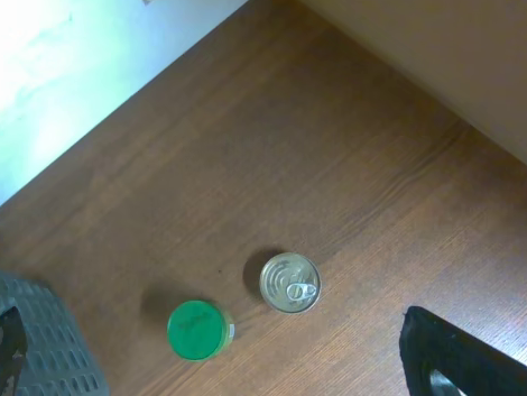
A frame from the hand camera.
width of the tin can at 289,282 in scene (mm): 75
